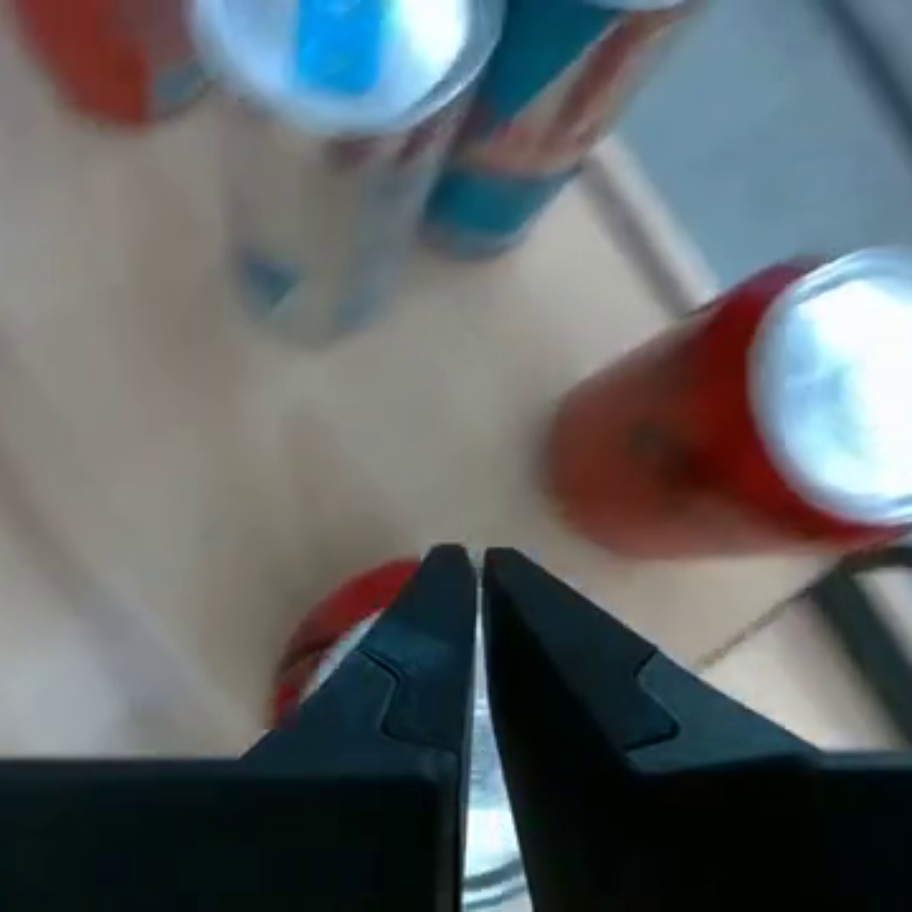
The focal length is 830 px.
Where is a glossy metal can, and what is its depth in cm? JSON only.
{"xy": [581, 46], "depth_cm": 16.6}
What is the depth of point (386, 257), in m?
0.215
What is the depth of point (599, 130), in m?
0.208
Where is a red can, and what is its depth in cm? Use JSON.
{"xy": [784, 429], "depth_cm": 15.3}
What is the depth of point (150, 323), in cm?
26.3
